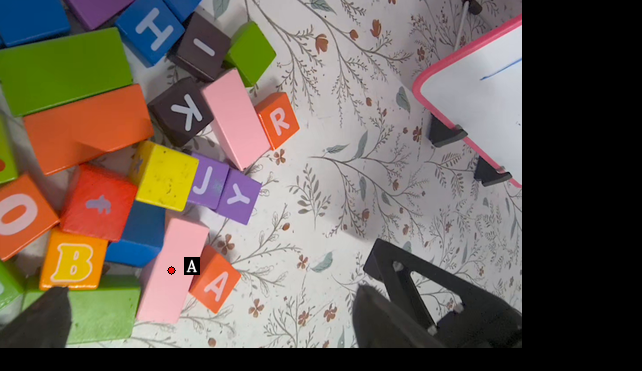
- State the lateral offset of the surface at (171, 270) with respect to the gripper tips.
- left 2.9cm
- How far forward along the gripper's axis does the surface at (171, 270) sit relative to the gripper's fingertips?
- 6.6cm
